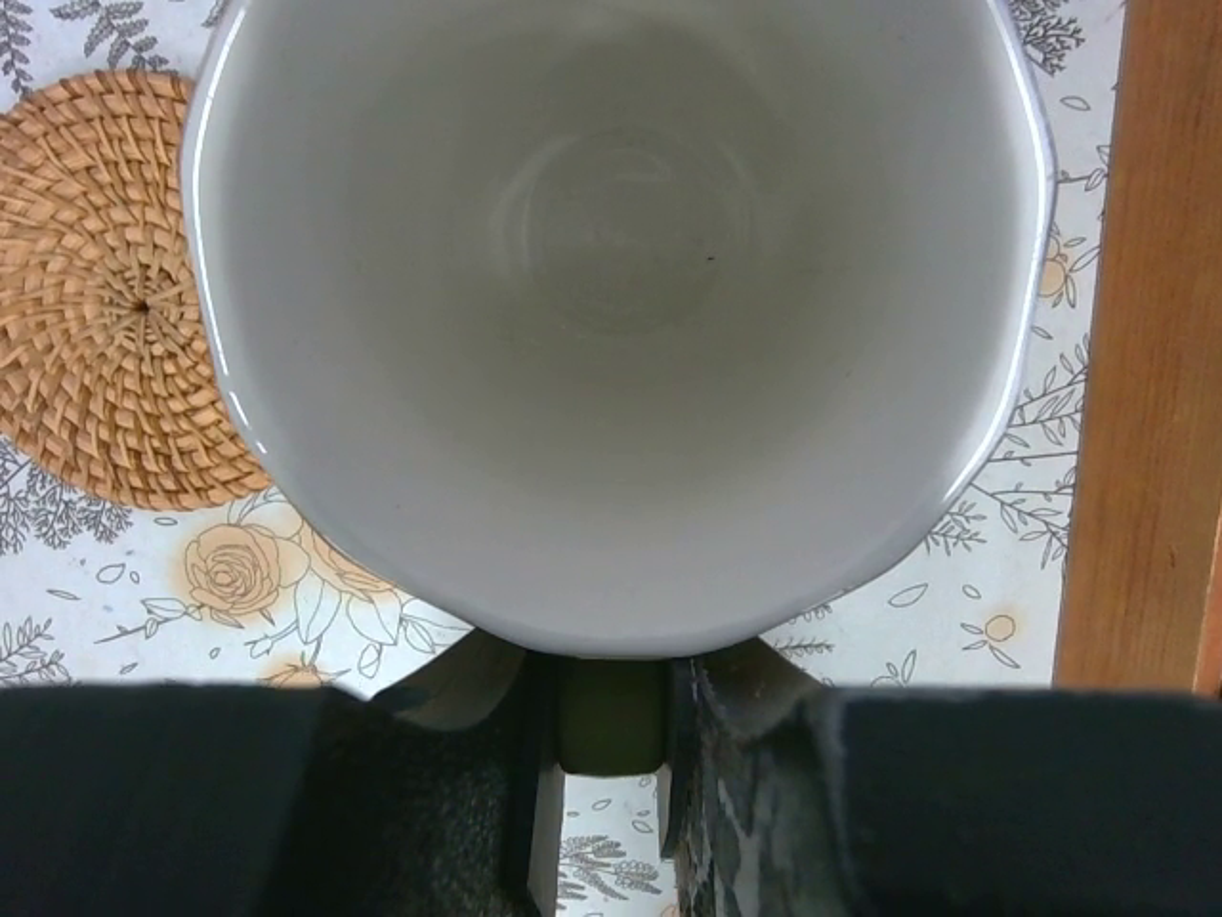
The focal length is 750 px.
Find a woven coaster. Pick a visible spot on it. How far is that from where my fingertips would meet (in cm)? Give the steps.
Where the fingertips would meet: pixel (614, 560), depth ≈ 14.9 cm
Woven coaster: pixel (107, 386), depth ≈ 18.9 cm
Ahead = object depth − fingertip depth = 18.9 − 14.9 = 4.0 cm
Right of the fingertips ≈ -12.9 cm
Down from the fingertips ≈ -3.9 cm
Distance = √(ahead² + right² + down²) = √(4.0² + (-12.9)² + (-3.9)²) = 14.1 cm
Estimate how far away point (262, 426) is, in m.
0.072
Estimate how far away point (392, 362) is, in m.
0.084
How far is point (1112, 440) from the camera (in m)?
0.191
